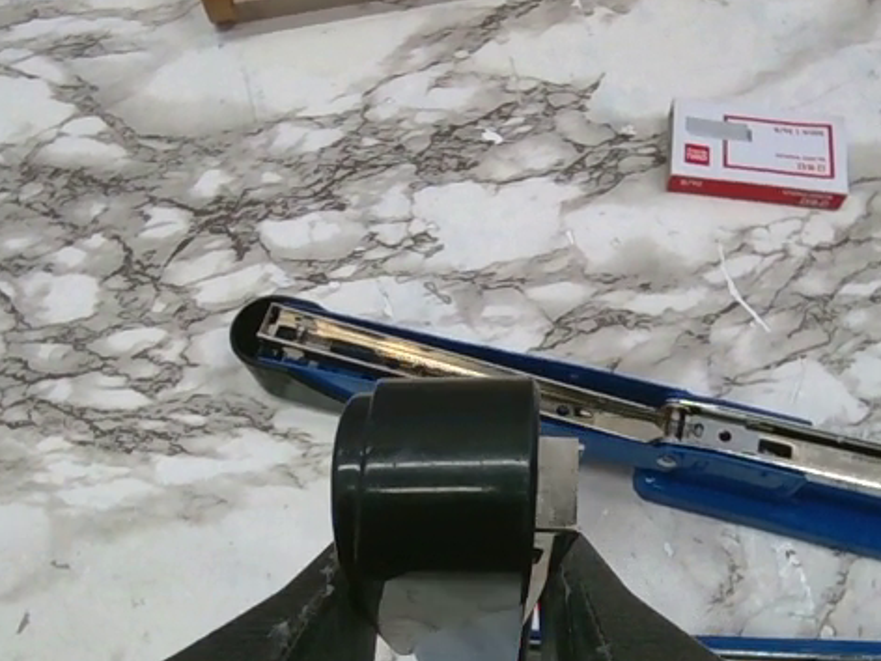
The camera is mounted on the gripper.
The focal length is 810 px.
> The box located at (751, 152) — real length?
Probably 68 millimetres.
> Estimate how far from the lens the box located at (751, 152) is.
About 312 millimetres.
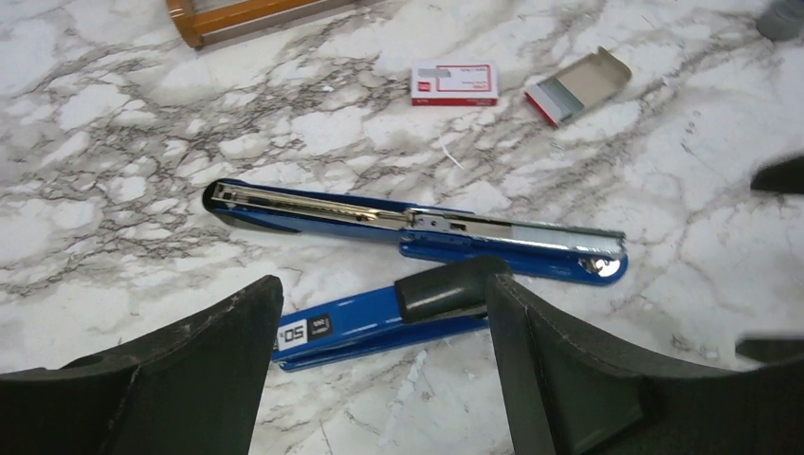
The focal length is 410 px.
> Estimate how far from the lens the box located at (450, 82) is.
About 327 millimetres.
